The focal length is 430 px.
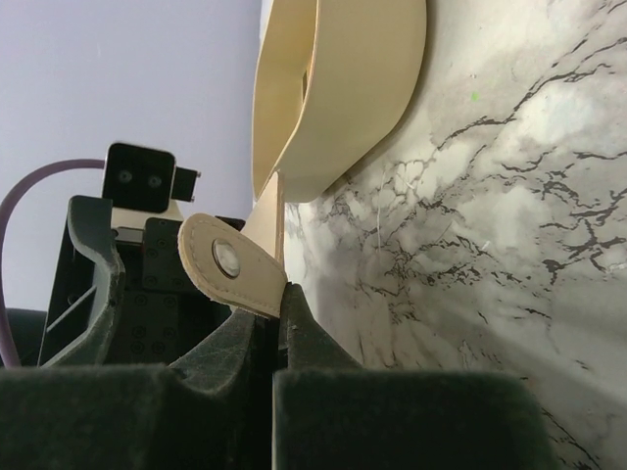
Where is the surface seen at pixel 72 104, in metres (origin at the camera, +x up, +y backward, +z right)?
(0.213, -0.673, -0.392)

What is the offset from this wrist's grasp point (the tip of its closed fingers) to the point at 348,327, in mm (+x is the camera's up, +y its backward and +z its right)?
(-31, -85, 30)

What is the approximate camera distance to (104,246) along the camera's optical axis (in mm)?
182

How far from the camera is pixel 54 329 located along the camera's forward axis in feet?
0.590

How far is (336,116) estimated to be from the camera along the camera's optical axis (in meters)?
0.157

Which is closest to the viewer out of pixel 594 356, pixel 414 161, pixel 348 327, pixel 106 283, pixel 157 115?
pixel 594 356

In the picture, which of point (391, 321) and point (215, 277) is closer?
point (215, 277)

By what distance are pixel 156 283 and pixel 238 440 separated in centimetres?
18.4

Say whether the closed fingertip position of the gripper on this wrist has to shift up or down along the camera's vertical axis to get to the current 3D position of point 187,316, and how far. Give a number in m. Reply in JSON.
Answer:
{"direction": "down", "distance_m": 0.024}

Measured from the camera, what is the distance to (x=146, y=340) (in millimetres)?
207

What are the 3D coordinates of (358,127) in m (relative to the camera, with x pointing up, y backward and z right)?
(0.042, -0.167, 0.017)

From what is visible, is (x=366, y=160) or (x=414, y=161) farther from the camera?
(x=366, y=160)

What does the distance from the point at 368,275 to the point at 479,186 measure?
90 millimetres

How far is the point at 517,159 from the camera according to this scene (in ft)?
0.361

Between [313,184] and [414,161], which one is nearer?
[414,161]

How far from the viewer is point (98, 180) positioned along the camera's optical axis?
0.697 m

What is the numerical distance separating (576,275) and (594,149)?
0.027 m

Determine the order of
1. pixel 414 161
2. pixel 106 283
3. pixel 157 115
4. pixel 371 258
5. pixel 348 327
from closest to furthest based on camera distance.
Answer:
pixel 106 283, pixel 414 161, pixel 371 258, pixel 348 327, pixel 157 115

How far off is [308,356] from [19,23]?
802mm

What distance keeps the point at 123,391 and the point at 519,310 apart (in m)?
0.102

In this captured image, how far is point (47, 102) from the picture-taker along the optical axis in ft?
2.178

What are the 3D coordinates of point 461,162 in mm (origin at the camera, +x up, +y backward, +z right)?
(23, -134, 46)

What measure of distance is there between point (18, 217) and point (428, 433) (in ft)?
2.691

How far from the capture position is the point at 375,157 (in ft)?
0.657

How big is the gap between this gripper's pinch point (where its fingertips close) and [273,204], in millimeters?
31

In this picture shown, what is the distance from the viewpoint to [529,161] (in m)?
0.106

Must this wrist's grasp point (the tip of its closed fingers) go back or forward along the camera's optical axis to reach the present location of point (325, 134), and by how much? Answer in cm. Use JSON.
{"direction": "forward", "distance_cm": 1.9}
